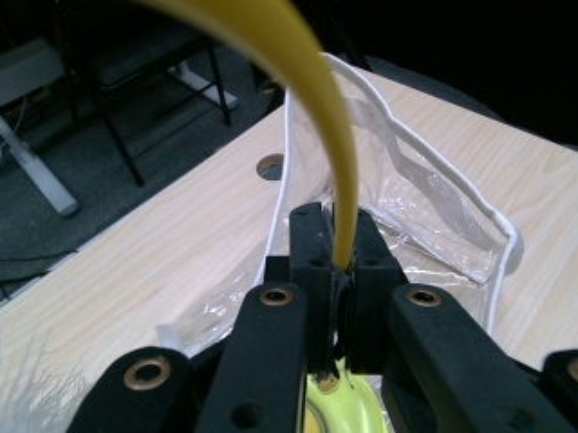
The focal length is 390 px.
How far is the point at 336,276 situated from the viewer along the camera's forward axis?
0.087m

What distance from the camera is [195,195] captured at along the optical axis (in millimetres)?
499

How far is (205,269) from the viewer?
42.6cm

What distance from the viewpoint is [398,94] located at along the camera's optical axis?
0.593 metres

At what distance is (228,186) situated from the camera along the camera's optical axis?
50.2 cm

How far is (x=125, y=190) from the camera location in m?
1.445

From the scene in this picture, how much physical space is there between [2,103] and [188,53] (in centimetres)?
73.0

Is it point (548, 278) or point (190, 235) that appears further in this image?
point (190, 235)

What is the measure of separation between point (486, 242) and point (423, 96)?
0.402 meters

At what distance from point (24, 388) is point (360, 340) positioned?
40.0cm

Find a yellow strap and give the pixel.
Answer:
(342,170)

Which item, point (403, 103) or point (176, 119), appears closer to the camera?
point (403, 103)

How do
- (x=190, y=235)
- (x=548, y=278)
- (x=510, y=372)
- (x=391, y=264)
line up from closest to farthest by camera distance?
(x=510, y=372), (x=391, y=264), (x=548, y=278), (x=190, y=235)

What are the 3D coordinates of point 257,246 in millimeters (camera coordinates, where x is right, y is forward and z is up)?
(-35, 439, -33)

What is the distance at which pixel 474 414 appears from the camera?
4.8 centimetres

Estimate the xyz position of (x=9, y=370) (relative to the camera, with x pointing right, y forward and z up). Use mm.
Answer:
(-267, 374, -148)

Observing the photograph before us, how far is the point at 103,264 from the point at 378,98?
353 millimetres

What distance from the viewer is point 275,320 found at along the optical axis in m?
0.067
